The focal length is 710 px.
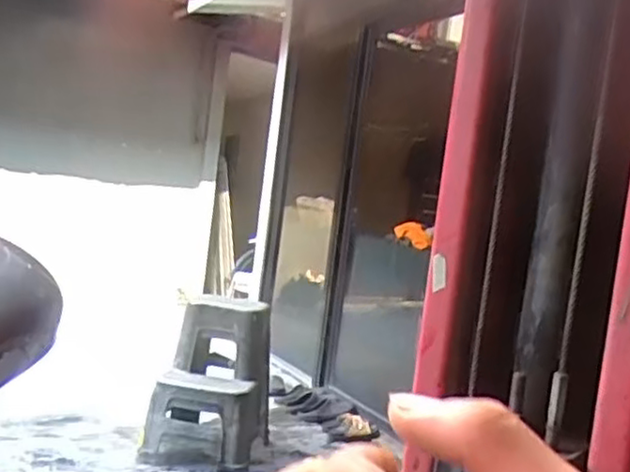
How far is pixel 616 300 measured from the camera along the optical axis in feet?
2.430

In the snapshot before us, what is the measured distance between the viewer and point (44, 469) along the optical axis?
2443mm

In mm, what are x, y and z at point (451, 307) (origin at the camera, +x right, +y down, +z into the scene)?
(169, 88, 862)

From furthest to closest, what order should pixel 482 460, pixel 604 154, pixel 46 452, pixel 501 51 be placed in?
pixel 46 452
pixel 501 51
pixel 604 154
pixel 482 460

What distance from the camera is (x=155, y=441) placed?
255.5 cm

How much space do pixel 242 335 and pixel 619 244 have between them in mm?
2052

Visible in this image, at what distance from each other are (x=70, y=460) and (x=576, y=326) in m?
2.218

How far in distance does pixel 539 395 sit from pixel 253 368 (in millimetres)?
2056

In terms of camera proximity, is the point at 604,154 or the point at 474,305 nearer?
the point at 604,154

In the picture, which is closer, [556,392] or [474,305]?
[556,392]

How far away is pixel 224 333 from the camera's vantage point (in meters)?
2.741

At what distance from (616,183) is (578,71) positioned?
0.130m

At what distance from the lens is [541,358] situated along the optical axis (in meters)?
0.800

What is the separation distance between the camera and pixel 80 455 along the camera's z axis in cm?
257.5

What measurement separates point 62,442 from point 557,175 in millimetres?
2366

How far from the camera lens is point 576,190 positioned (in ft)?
2.626

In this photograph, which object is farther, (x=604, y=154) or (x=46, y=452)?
(x=46, y=452)

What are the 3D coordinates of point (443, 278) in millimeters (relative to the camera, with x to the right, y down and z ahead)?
(159, 52, 858)

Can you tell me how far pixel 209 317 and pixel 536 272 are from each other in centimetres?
199.6

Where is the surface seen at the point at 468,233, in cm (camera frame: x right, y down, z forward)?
(18.7, -0.3, 85.4)

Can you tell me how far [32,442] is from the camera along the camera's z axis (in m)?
2.593

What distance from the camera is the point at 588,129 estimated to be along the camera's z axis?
0.803 m

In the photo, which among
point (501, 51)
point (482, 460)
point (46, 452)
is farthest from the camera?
point (46, 452)
